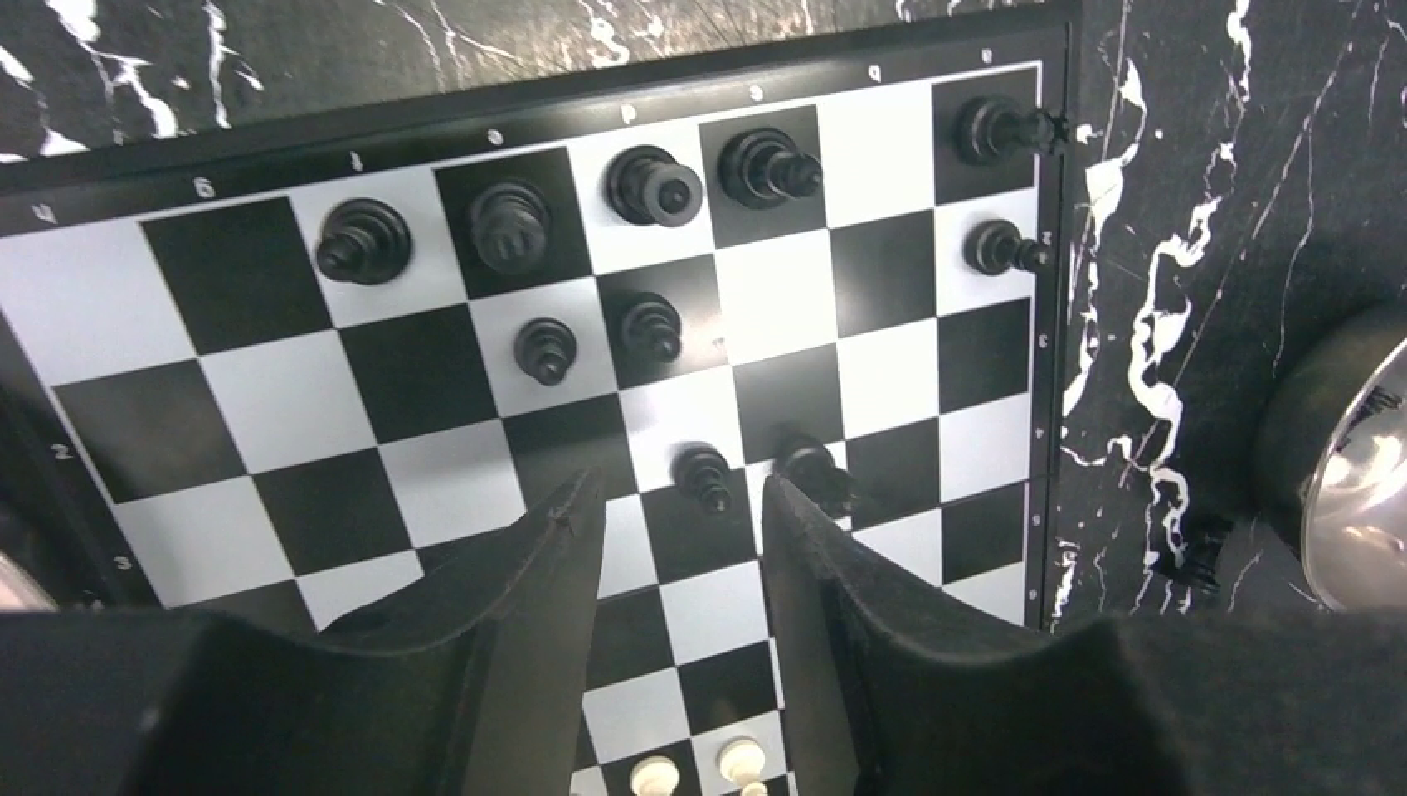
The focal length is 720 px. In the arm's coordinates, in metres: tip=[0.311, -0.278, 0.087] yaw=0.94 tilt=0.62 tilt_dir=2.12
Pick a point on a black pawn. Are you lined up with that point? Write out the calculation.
Black pawn: pixel (545, 347)
Spot straight below the gripper: (633, 413)
Gap right in the image ≈ -0.024 m
Gap up in the image ≈ 0.022 m
Image right, in the arm's axes = (cos(yaw), sin(yaw)) = (cos(0.94), sin(0.94)) = (0.590, 0.808)
Image up, in the arm's axes = (-sin(yaw), cos(yaw)) = (-0.808, 0.590)
Move = gap right × image right + gap up × image up = -0.024 × (0.590, 0.808) + 0.022 × (-0.808, 0.590) = (-0.032, -0.006) m
Goal = tip + move = (0.311, -0.278) + (-0.032, -0.006) = (0.279, -0.284) m
Distance to move = √((-0.032)² + (-0.006)²) = 0.033 m
Lined up (within 0.02 m)? 0.033 ≥ 0.02, so no
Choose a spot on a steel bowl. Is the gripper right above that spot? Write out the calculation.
Steel bowl: pixel (1331, 440)
Spot straight below the gripper: (633, 413)
Gap right in the image ≈ 0.230 m
Gap up in the image ≈ -0.019 m
Image right, in the arm's axes = (cos(yaw), sin(yaw)) = (cos(0.94), sin(0.94)) = (0.590, 0.808)
Image up, in the arm's axes = (-sin(yaw), cos(yaw)) = (-0.808, 0.590)
Move = gap right × image right + gap up × image up = 0.230 × (0.590, 0.808) + (-0.019) × (-0.808, 0.590) = (0.151, 0.175) m
Goal = tip + move = (0.311, -0.278) + (0.151, 0.175) = (0.462, -0.103) m
Distance to move = √(0.151² + 0.175²) = 0.231 m
Lined up (within 0.02 m)? 0.231 ≥ 0.02, so no
